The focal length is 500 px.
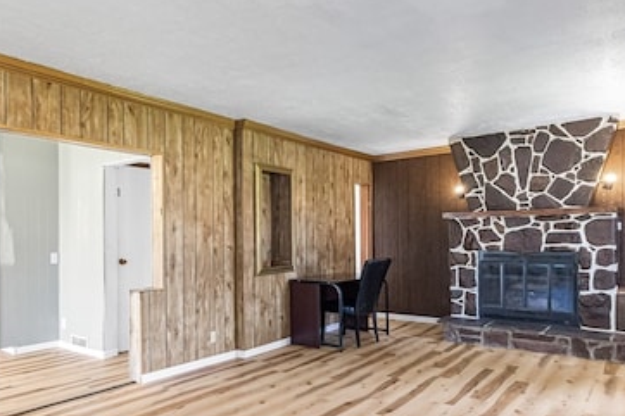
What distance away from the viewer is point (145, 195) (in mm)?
5428

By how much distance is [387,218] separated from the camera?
26.3ft

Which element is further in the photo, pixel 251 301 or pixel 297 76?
pixel 251 301

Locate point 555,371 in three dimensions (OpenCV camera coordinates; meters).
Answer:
(2.20, 1.55, 5.00)

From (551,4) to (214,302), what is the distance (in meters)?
3.59

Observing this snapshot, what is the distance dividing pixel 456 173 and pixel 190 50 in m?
5.06

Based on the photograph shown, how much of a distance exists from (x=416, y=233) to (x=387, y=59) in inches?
172

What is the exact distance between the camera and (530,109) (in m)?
5.54

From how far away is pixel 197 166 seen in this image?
4.85 metres

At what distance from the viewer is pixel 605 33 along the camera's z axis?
3.57m

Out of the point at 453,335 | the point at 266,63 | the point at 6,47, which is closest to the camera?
the point at 6,47

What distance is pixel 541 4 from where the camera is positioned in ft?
10.00

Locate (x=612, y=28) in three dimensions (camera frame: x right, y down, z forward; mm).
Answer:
(1764, -1068, 3487)

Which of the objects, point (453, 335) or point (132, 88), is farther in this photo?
point (453, 335)

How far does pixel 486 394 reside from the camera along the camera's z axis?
13.8 ft

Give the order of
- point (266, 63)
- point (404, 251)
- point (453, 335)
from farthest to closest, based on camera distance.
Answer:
1. point (404, 251)
2. point (453, 335)
3. point (266, 63)

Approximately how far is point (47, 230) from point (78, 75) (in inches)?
99.7

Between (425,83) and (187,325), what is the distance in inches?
118

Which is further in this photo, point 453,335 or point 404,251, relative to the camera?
point 404,251

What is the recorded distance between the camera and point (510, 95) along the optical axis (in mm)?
4952

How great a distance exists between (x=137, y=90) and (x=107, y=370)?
2.62 metres

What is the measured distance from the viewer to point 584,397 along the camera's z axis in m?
4.21

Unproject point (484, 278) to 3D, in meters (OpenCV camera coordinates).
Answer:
(2.10, 0.92, 6.71)
